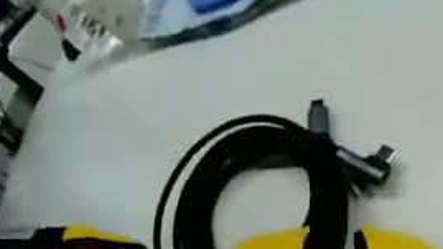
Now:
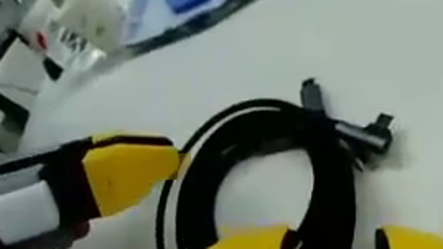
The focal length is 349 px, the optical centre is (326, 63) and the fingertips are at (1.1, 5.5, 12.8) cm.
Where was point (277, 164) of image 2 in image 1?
[276, 179]
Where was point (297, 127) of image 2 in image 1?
[299, 145]
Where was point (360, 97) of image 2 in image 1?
[365, 122]
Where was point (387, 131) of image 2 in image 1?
[386, 164]
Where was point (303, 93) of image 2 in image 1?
[311, 112]
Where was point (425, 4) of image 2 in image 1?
[440, 35]
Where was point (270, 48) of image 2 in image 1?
[286, 60]
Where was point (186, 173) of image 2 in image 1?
[186, 181]
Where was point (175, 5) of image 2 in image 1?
[196, 5]
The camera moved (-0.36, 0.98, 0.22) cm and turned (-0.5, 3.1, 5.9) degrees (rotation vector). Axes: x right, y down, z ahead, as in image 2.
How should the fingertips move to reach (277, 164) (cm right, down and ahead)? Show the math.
In image 1: (276, 179)
Lens distortion: too large to triangulate
Estimated depth ~ 16.7 cm
Right of the camera ~ -2.4 cm
Down from the camera ~ 5.0 cm
From the fingertips = (right, down, depth) - fingertips = (-2.4, 5.0, 16.7) - (1.1, 5.5, 12.8) = (-3.5, -0.5, 3.9) cm
Between the fingers? no
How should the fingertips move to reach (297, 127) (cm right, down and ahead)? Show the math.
In image 1: (299, 145)
Lens distortion: too large to triangulate
Estimated depth ~ 15.7 cm
Right of the camera = (x - centre x) * depth / focal length = (297 - 326) * 15.7 / 349 = -1.3 cm
Down from the camera = (y - centre y) * depth / focal length = (127 - 63) * 15.7 / 349 = 2.9 cm
From the fingertips = (right, down, depth) - fingertips = (-1.3, 2.9, 15.7) - (1.1, 5.5, 12.8) = (-2.4, -2.6, 2.9) cm
Between the fingers? no
